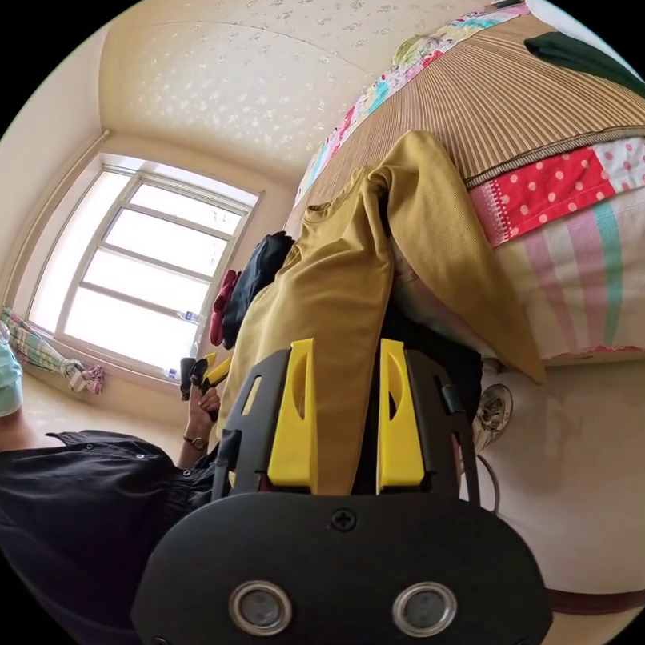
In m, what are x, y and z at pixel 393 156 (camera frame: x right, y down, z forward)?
(0.088, -0.225, 0.248)

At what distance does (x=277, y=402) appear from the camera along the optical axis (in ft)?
0.264

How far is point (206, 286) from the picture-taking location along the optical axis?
171.0 cm

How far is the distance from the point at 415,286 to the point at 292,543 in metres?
0.261

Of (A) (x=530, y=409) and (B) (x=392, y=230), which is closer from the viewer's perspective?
(B) (x=392, y=230)

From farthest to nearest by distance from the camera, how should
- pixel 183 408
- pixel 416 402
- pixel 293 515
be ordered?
1. pixel 183 408
2. pixel 416 402
3. pixel 293 515

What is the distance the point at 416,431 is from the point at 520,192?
196 millimetres

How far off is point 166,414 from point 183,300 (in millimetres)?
866

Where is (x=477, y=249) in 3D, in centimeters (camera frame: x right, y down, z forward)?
(12.7, -6.5, 15.5)

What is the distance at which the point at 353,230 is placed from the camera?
0.261m

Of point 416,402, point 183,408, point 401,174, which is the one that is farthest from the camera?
point 183,408

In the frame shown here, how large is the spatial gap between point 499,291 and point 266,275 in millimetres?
598

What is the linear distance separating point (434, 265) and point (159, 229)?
2.229 m

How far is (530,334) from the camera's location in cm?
19.3

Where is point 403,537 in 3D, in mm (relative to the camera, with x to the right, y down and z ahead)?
(17, 48, 33)

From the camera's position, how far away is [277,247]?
2.243 ft

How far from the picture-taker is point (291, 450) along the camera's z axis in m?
0.063

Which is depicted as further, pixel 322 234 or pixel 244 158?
pixel 244 158

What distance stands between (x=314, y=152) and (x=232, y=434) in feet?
6.772

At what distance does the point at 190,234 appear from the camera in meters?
1.727

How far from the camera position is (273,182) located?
187.1 centimetres

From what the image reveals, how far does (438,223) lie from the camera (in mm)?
182
